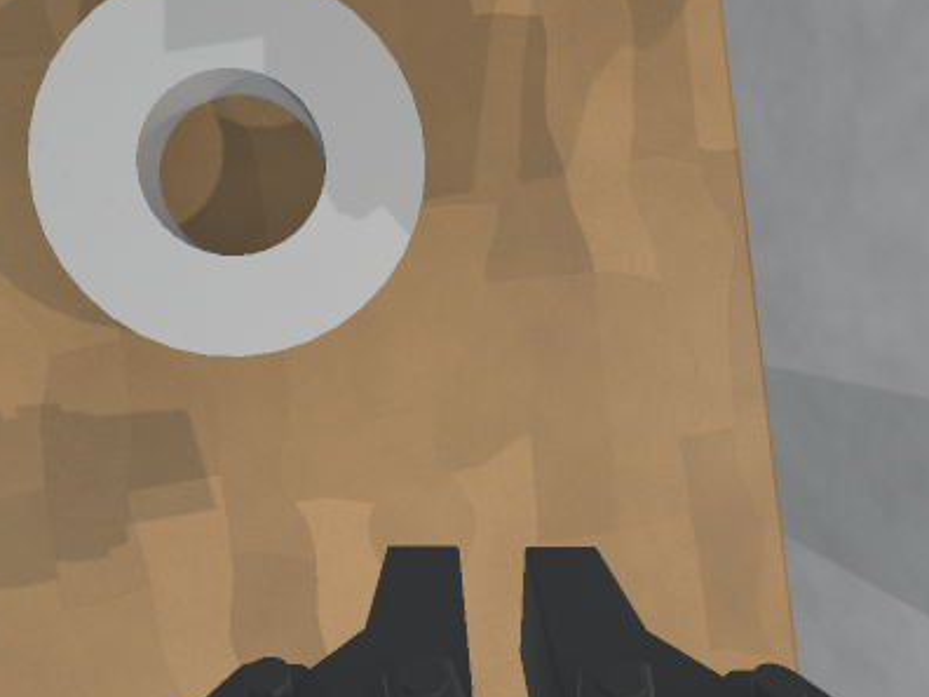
Counting only the direction the gripper points, the roll of tape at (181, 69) is ahead of the jaw tips by 5cm.
The gripper's remaining advance to be level with the spot at (24, 322) is 5cm.
From the fingertips, the distance to the spot at (578, 374) comes to 7cm.
The horizontal and vertical correction to target the roll of tape is 5cm to the left and 7cm up.
To be aimed dead at the spot at (24, 322), I should move in my camera view up.
